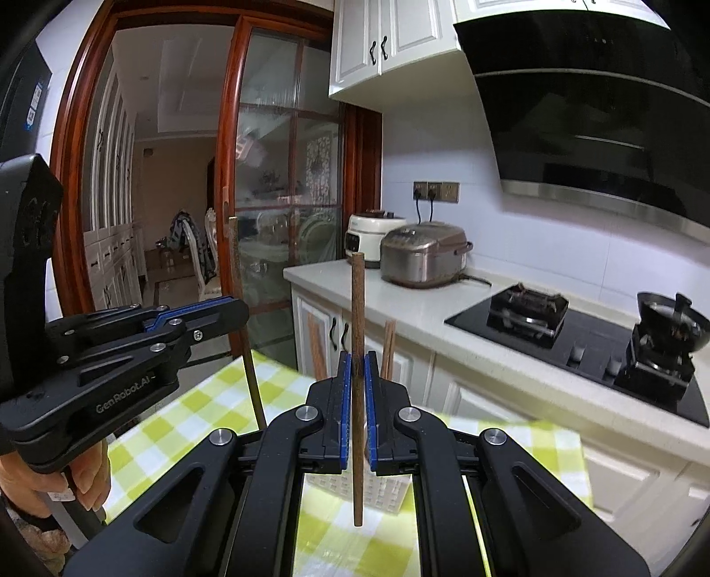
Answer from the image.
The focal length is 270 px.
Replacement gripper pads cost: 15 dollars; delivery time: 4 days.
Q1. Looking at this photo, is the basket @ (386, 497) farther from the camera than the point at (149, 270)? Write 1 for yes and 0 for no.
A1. 0

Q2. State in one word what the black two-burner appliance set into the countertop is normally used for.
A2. Cooking

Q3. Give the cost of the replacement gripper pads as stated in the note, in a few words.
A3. 15 dollars

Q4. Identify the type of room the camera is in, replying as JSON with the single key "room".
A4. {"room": "kitchen"}

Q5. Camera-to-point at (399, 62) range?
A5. 0.73 meters

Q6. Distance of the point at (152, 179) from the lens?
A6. 3.69 meters

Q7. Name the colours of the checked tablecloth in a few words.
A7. Yellow-green and white

